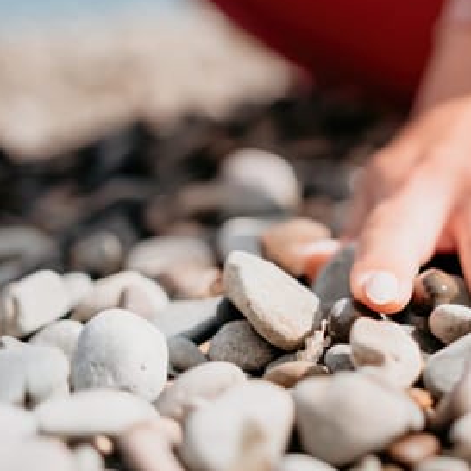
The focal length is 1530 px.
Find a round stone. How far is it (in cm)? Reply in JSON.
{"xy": [270, 299], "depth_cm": 51.1}
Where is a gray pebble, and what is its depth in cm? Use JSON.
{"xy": [351, 416], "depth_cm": 44.0}
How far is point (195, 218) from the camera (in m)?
0.709
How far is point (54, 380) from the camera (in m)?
0.481
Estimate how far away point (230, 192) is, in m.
0.712
